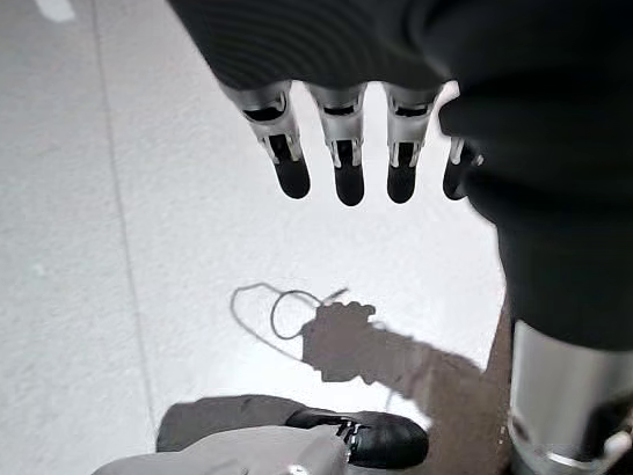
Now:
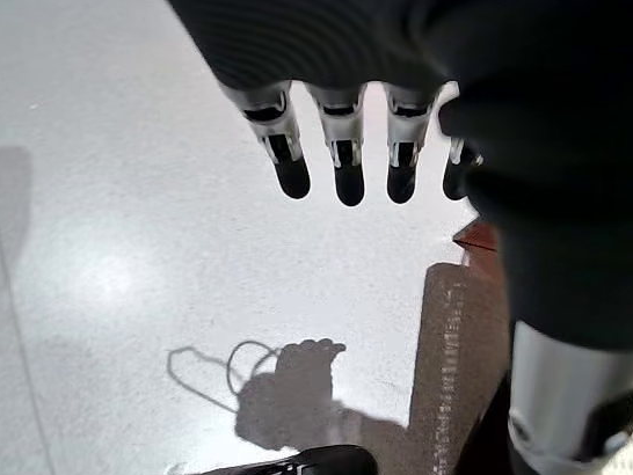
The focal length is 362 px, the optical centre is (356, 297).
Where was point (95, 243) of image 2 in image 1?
[200, 183]
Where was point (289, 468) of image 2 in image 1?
[348, 424]
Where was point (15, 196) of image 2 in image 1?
[135, 128]
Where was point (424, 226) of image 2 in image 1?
hidden
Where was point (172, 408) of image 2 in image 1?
[250, 347]
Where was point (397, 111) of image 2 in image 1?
on the gripper
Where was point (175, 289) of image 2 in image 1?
[265, 237]
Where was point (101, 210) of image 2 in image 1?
[207, 151]
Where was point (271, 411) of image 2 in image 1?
[337, 368]
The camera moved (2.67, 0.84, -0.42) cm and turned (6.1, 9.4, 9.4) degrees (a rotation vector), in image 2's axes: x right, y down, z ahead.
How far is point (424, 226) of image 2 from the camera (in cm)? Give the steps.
Same point in image 1: hidden, so can't triangulate
Depth ≈ 63.9 cm
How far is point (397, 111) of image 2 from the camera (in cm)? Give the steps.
Same point in image 1: it moves with the camera, so can't triangulate
Depth ≈ 14.6 cm
